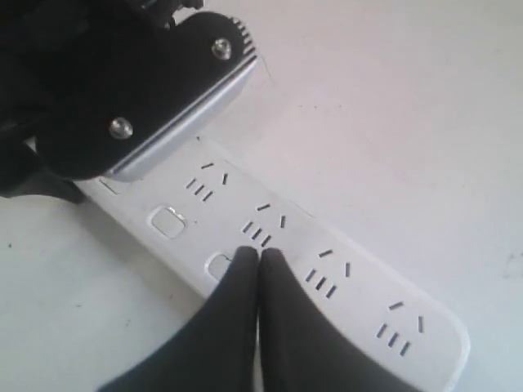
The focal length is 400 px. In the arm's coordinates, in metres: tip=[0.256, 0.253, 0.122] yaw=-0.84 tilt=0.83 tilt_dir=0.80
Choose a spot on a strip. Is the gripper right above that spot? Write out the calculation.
Strip: at (359, 286)
Spot straight below the gripper: (268, 328)
Error right in the image ≈ 0.047 m
Error up in the image ≈ 0.018 m
Image right, in the arm's axes = (cos(yaw), sin(yaw)) = (cos(-0.84), sin(-0.84)) = (0.667, -0.745)
Image up, in the arm's axes = (-sin(yaw), cos(yaw)) = (0.745, 0.667)
Move = error right · image right + error up · image up = 0.047 · (0.667, -0.745) + 0.018 · (0.745, 0.667) = (0.045, -0.023) m
Target = tip + move = (0.256, 0.253) + (0.045, -0.023) = (0.301, 0.230) m
Length of the move = √(0.045² + (-0.023)²) = 0.051 m
Lined up (within 0.02 m)? 0.051 ≥ 0.02, so no
